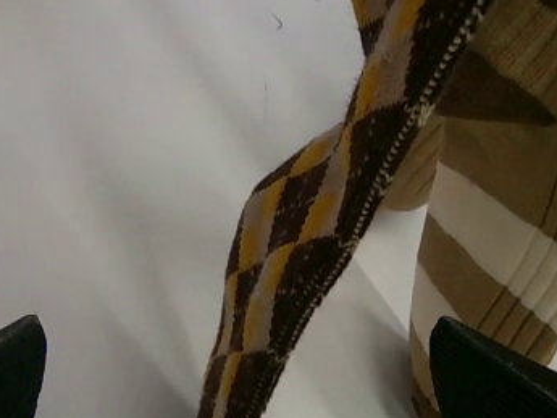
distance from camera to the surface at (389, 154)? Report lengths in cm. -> Roughly 10.3 cm.
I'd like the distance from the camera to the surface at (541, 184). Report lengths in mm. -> Roughly 184 mm.
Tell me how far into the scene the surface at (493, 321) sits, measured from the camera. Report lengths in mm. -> Roughly 204 mm.
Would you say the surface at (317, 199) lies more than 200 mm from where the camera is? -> No.
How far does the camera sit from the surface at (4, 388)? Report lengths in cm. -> Roughly 11.8 cm.
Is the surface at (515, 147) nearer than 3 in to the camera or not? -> No.
